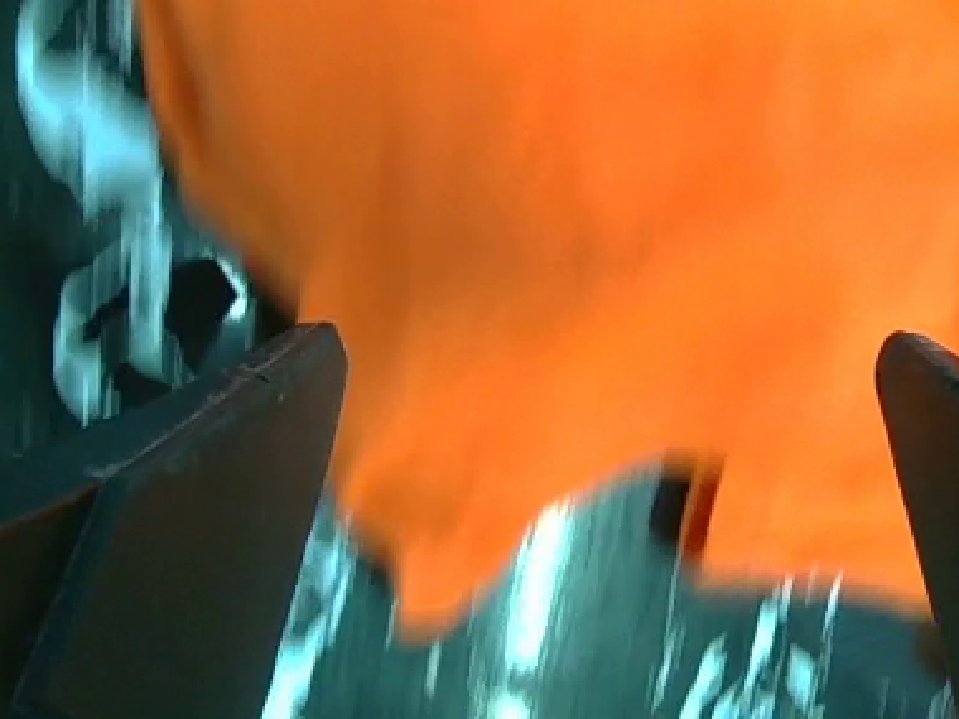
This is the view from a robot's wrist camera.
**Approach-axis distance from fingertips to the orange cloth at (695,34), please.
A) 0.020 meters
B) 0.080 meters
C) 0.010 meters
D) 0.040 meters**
B) 0.080 meters

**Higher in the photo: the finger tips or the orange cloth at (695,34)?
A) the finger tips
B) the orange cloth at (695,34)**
B) the orange cloth at (695,34)

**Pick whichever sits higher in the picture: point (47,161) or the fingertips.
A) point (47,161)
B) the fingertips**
A) point (47,161)

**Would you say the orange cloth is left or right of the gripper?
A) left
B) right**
B) right

